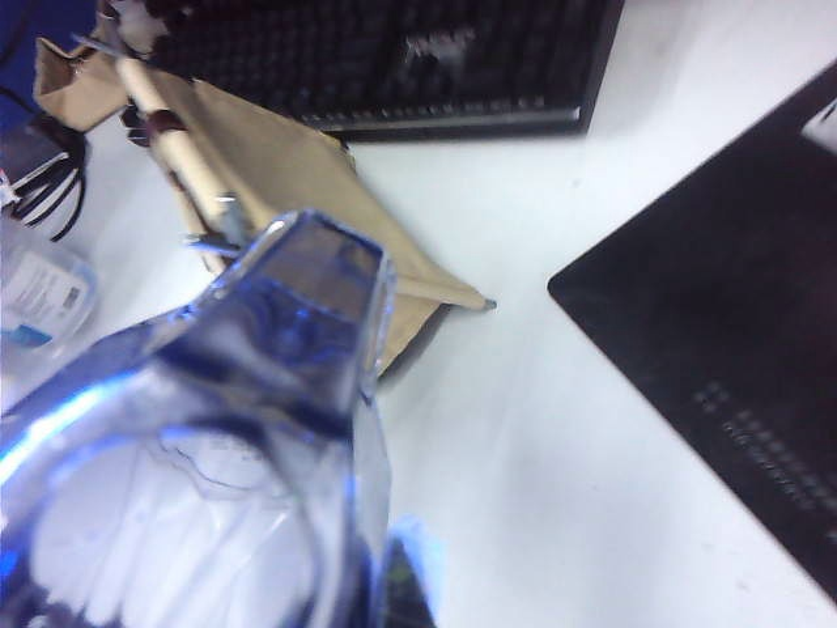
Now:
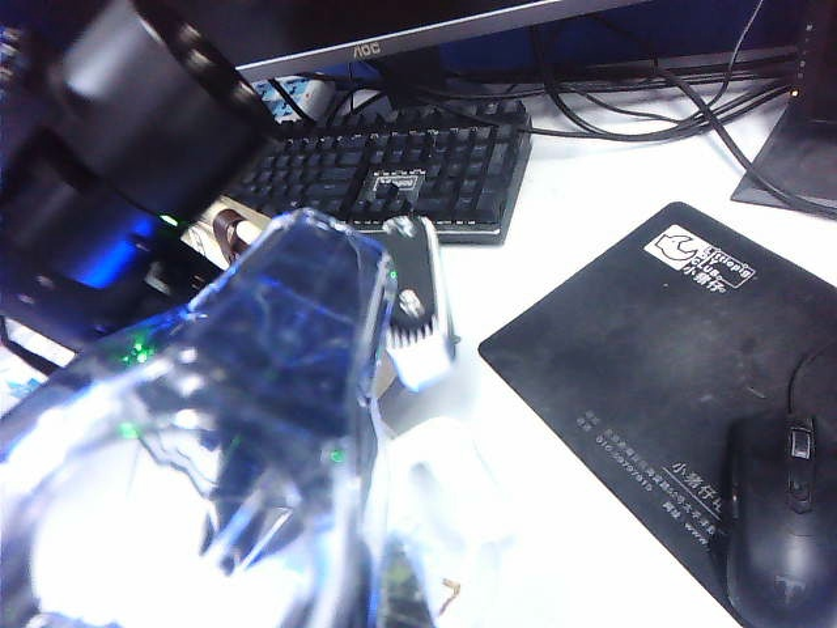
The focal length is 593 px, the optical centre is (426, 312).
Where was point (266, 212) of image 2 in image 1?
[271, 105]
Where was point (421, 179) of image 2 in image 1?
[470, 45]
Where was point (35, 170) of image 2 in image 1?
moved
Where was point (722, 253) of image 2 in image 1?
out of view
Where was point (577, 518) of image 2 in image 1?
[692, 543]
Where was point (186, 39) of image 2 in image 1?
moved
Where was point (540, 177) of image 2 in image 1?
[640, 30]
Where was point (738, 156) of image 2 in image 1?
out of view
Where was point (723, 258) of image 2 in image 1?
out of view
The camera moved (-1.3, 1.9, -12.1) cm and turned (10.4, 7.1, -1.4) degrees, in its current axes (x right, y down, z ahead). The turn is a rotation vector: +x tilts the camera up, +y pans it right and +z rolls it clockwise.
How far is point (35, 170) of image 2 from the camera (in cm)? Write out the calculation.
Same point in image 1: it moved, so can't triangulate
Estimated depth ≈ 18.0 cm
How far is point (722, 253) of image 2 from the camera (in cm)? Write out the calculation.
Same point in image 1: out of view, so can't triangulate
Estimated depth ≈ 44.2 cm
